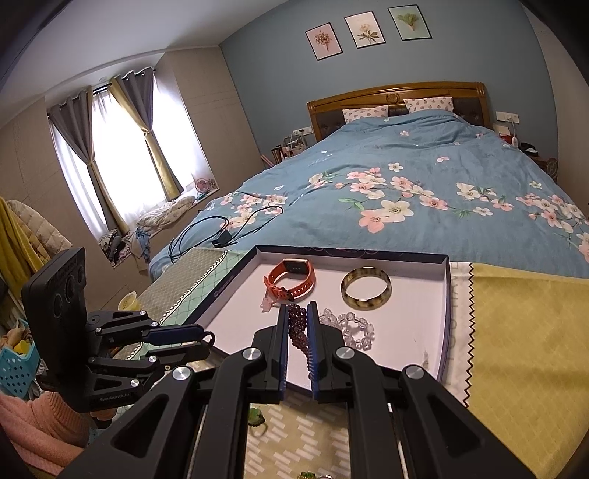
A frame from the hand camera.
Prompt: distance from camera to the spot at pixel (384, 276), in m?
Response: 0.3 m

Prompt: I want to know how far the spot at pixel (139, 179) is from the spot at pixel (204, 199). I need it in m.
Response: 0.8 m

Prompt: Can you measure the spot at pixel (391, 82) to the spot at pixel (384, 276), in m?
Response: 2.2 m

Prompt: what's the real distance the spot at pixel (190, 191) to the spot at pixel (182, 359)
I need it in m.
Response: 2.7 m

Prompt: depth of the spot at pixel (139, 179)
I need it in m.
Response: 2.0 m

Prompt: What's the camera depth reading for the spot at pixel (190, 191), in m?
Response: 2.5 m

